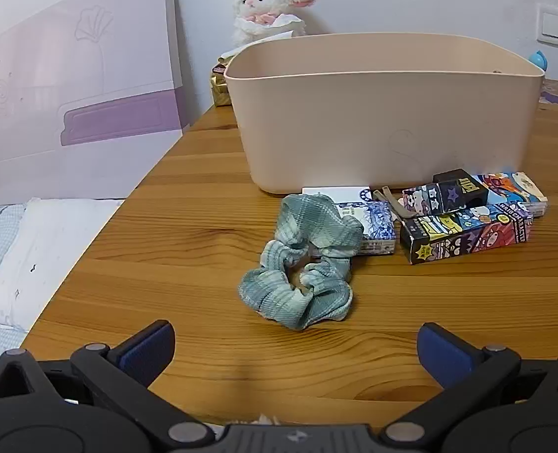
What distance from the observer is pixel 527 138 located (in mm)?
276

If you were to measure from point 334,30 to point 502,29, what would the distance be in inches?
14.11

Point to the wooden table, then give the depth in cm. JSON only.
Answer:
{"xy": [178, 220], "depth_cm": 33.8}

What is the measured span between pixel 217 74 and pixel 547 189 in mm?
496

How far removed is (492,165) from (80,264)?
386mm

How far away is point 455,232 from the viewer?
0.24 m

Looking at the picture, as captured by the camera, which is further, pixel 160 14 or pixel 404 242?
pixel 160 14

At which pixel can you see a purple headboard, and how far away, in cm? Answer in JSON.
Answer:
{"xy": [49, 96], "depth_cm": 78.1}

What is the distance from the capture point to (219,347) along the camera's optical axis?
0.22 metres

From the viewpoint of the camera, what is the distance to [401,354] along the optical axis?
0.20 m

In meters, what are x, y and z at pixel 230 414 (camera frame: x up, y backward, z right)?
(-0.102, -0.182, -0.027)

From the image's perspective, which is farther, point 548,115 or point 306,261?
point 548,115

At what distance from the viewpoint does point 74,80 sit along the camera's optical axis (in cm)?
74.9

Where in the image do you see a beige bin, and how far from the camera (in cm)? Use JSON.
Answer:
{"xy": [386, 121], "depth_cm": 27.1}

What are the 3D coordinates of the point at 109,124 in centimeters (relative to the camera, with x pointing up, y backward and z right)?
(24.2, -78.8, -40.2)

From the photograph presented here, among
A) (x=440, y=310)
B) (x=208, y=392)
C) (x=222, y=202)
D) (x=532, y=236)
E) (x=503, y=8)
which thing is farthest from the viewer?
(x=503, y=8)

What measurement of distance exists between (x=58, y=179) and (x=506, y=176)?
1.04m

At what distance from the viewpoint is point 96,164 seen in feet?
2.80

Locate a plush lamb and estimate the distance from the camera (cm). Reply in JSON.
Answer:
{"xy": [267, 7], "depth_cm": 57.8}

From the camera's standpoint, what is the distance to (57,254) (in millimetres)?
791

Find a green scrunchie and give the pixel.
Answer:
(302,270)

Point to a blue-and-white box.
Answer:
[371,220]

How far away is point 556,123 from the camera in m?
0.43
